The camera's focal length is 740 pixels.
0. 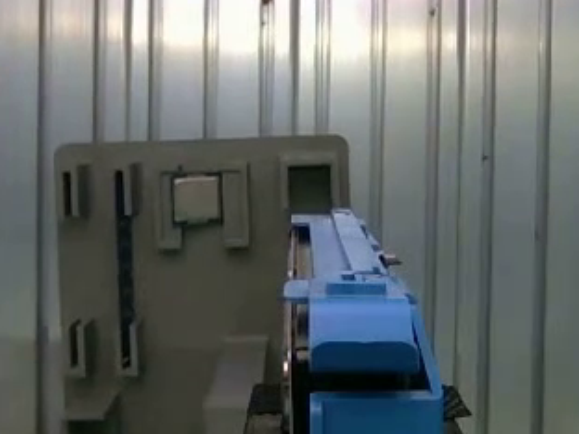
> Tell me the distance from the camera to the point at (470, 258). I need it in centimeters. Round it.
54cm
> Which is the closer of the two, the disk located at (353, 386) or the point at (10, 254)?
the disk located at (353, 386)
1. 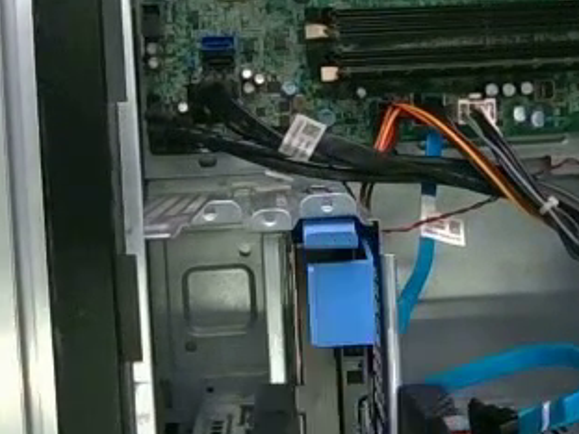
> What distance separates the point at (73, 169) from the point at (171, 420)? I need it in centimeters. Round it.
22cm
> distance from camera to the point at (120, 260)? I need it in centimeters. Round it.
22cm
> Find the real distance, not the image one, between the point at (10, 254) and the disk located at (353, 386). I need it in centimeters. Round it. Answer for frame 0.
47cm
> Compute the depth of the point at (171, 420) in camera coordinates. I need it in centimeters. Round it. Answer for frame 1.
39cm
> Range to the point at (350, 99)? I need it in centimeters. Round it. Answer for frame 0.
52cm
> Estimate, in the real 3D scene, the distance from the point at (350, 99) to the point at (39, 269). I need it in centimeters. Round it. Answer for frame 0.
26cm
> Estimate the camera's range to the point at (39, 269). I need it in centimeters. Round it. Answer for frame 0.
54cm
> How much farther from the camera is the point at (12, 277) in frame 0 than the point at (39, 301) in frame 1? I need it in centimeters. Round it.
15cm
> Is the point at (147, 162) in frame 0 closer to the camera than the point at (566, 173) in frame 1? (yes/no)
no
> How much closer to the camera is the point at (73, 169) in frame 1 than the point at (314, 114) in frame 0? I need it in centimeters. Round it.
31cm
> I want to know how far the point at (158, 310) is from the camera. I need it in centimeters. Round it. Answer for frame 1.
39cm
